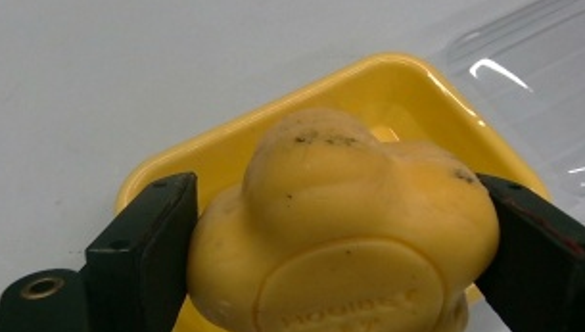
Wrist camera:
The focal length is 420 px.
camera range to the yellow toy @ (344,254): 7.0 cm
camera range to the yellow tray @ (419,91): 16.4 cm
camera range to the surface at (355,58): 21.2 cm
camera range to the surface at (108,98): 20.2 cm
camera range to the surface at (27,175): 18.3 cm
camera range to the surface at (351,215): 6.8 cm
